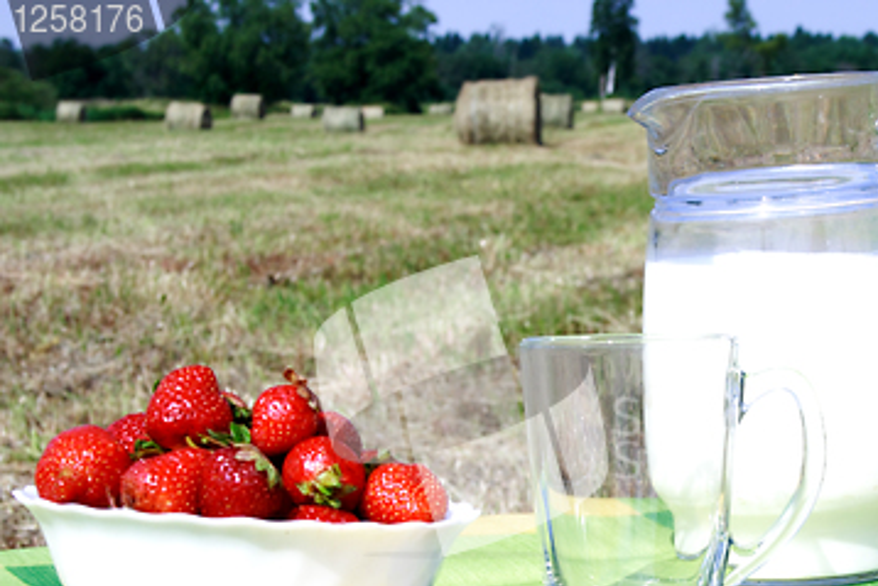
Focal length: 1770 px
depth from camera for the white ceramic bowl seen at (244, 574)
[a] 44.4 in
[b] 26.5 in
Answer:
b
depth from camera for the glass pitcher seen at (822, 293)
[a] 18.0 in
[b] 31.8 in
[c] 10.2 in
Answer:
b
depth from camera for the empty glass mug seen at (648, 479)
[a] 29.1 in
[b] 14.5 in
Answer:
a
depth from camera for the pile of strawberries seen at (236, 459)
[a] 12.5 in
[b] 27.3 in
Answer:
b
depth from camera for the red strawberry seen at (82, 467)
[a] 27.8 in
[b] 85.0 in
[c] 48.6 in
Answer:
a
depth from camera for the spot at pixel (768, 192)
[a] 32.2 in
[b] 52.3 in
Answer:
a
